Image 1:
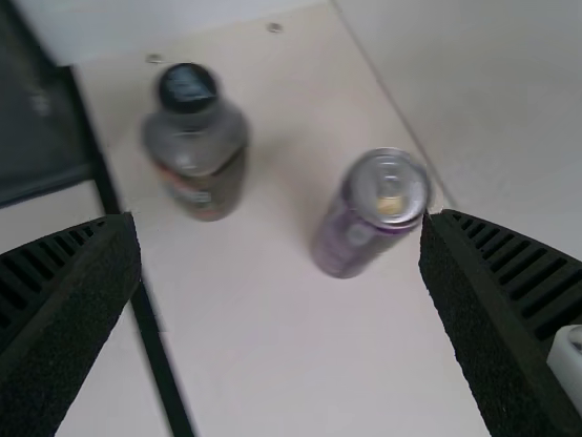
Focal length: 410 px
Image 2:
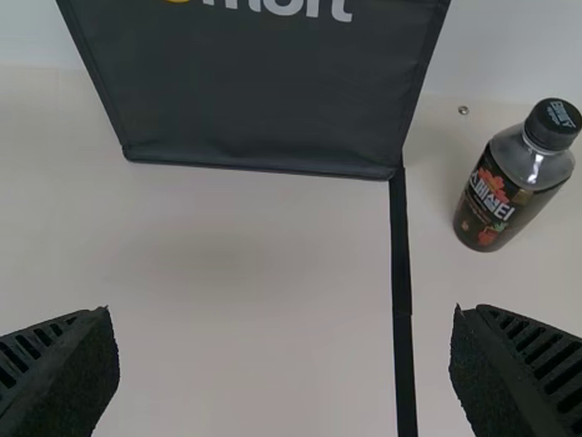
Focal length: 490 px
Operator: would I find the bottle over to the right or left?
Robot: right
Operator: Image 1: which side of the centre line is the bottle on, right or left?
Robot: left
